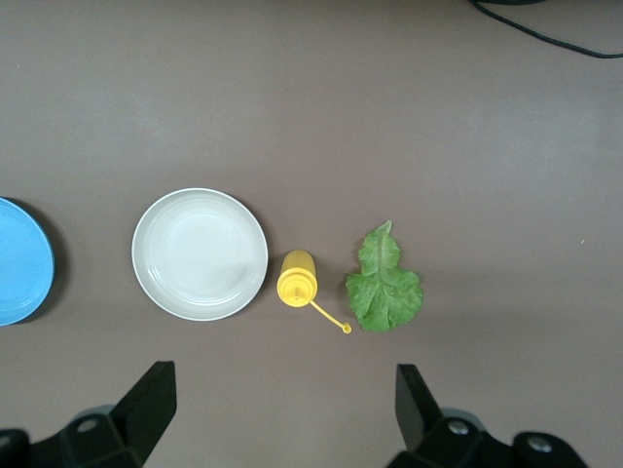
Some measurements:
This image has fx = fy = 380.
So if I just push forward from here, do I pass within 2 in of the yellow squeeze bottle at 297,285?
yes

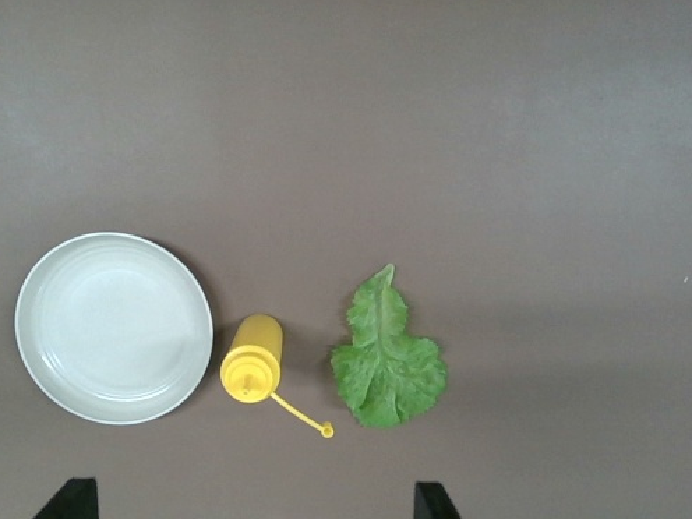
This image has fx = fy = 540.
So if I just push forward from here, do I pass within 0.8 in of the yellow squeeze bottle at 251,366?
no

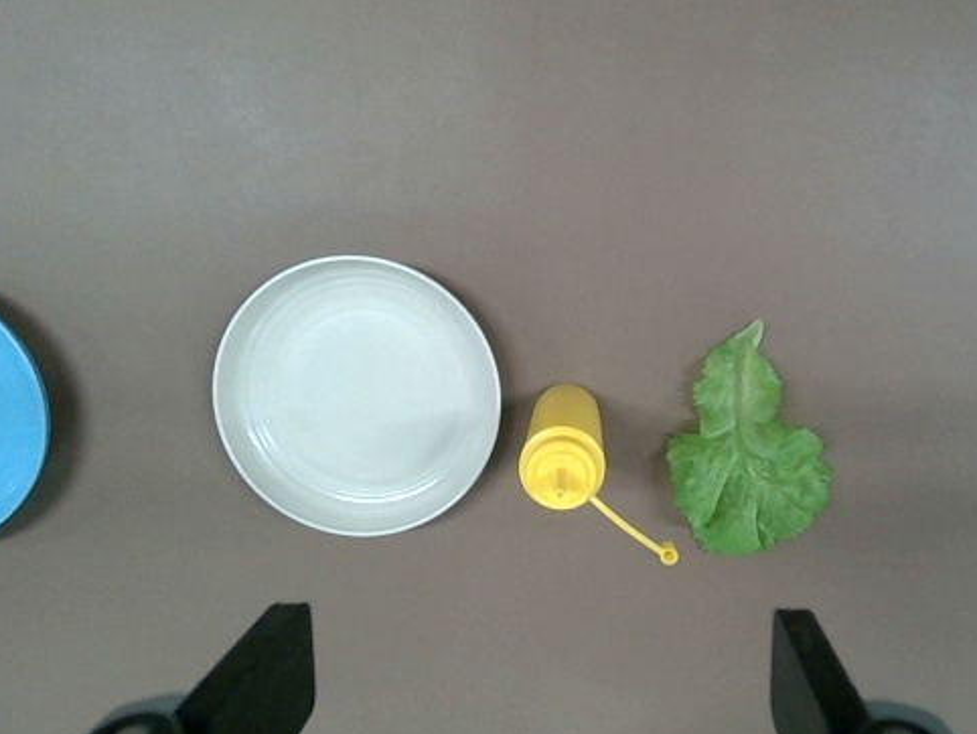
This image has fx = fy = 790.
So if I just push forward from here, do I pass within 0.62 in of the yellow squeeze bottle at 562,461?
no

